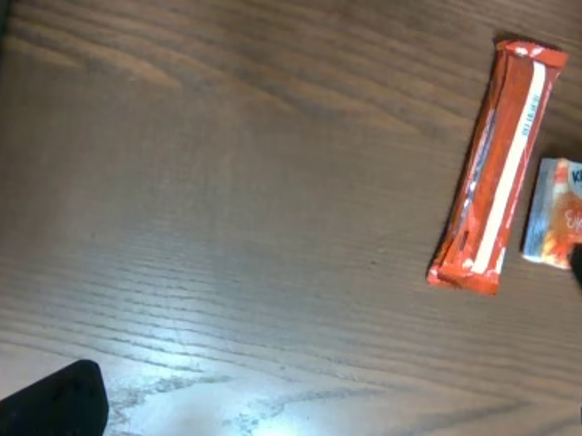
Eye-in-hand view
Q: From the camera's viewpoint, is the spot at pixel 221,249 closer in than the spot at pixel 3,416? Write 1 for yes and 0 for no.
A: 0
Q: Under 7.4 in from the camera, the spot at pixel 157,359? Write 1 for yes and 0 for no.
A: 0
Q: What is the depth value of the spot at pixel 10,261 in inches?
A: 12.8
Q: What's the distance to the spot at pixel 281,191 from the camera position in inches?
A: 13.4
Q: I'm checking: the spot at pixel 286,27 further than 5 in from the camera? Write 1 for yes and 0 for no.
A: 1
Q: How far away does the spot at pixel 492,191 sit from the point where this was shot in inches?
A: 13.1
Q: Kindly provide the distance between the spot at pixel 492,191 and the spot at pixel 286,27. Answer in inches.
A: 7.0
